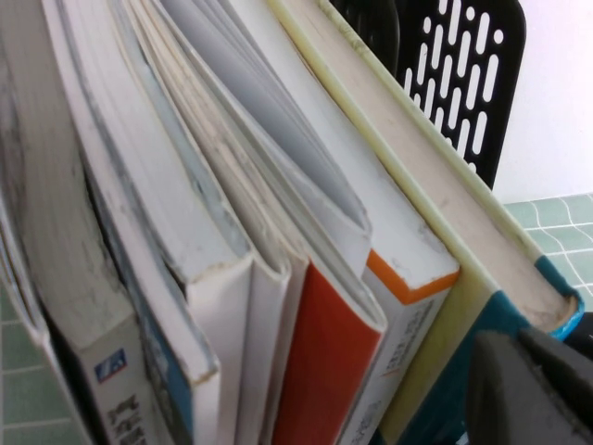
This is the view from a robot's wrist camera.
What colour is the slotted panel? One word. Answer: Black
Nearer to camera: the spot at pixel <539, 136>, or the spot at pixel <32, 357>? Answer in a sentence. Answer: The spot at pixel <32, 357> is closer to the camera.
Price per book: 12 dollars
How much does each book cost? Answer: Each book costs 12 dollars.
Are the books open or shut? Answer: The books are shut.
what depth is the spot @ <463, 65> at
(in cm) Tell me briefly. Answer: 32.2 cm from the camera.
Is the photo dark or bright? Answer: The photo is bright, with the background close to white.
